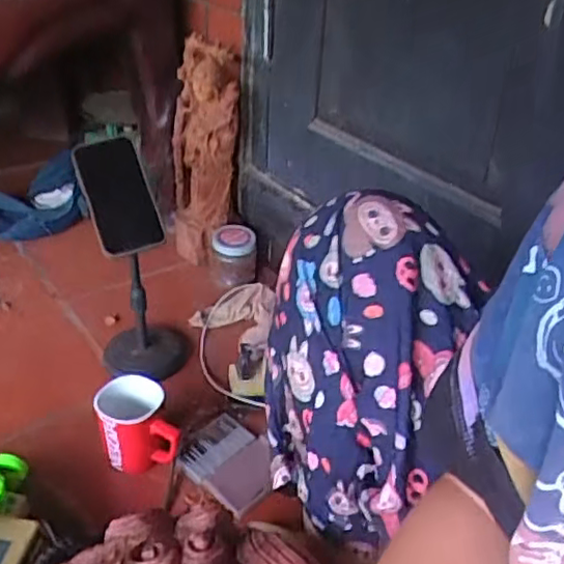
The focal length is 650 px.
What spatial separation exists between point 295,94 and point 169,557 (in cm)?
72.9

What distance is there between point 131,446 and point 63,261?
472mm

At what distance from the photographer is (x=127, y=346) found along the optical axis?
0.909 metres

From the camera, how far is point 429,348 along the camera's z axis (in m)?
0.435

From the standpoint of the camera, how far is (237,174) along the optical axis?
1.057 metres

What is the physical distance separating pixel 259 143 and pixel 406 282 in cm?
64.5

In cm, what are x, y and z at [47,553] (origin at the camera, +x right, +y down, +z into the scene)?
(-22.1, 25.5, 61.5)

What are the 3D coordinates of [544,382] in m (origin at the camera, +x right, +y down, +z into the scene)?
(0.103, 0.039, 0.253)

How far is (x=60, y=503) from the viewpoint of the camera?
781mm

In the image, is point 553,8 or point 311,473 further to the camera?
point 553,8

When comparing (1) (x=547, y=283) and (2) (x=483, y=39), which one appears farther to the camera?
(2) (x=483, y=39)

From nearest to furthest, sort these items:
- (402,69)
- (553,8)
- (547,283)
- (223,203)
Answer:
1. (547,283)
2. (553,8)
3. (402,69)
4. (223,203)

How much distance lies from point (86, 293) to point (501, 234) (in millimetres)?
646

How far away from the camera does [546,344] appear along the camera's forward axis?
0.810ft

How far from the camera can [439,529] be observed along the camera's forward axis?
0.347 meters

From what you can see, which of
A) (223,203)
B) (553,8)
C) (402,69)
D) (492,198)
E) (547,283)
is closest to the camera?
(547,283)

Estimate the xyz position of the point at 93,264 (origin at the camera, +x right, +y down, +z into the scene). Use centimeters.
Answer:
(-32.5, -3.0, 112.9)

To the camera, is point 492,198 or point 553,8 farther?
point 492,198

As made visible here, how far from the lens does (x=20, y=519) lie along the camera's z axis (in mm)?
632

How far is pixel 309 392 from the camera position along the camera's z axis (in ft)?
1.580

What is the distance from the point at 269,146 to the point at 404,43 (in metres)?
0.276

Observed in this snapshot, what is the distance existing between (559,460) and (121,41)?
90.0 cm

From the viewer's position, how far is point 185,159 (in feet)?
3.348
